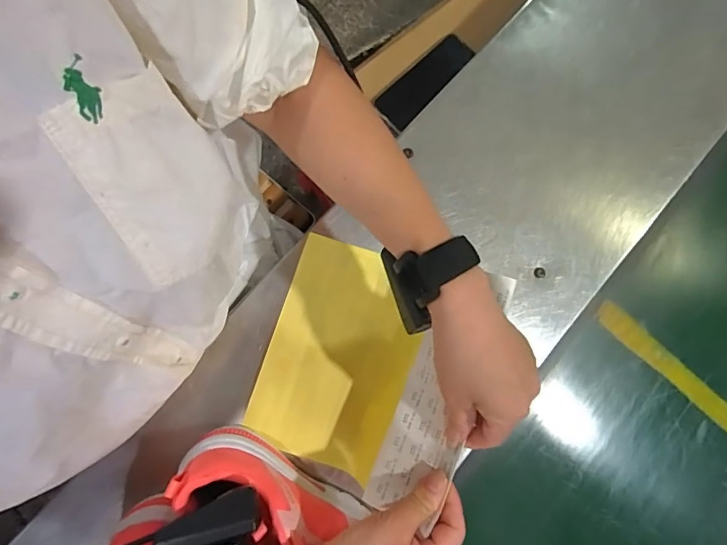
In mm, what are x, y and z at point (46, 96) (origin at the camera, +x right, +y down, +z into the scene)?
(-132, -73, 191)

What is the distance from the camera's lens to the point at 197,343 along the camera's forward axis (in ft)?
1.206

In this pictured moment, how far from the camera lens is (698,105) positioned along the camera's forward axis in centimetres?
52.5

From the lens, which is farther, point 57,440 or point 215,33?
point 57,440

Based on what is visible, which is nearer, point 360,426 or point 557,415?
point 360,426

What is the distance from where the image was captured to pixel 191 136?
25.4cm

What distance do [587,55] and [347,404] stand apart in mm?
488

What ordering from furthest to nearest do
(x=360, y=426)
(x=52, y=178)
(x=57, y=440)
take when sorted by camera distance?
1. (x=360, y=426)
2. (x=57, y=440)
3. (x=52, y=178)

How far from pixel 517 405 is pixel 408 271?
0.113 meters

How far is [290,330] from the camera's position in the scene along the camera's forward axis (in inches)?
17.89

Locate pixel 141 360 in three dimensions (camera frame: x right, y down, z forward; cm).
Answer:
(-15.6, 6.2, 32.3)

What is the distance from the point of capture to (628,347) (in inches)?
19.78

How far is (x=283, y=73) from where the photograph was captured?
10.53 inches

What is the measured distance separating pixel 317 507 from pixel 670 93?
0.585 m

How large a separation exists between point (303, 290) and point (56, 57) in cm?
30.0

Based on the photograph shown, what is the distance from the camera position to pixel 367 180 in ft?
0.989

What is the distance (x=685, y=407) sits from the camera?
1.631 ft

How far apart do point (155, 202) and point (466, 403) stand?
23.3 centimetres

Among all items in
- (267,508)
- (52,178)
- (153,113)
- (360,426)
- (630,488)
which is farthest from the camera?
(630,488)

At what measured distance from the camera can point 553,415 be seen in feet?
1.613

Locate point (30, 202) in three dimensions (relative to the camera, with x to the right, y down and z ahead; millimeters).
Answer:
(-146, -31, 201)

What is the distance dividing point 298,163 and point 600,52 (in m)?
0.427

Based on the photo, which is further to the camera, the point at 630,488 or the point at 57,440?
the point at 630,488
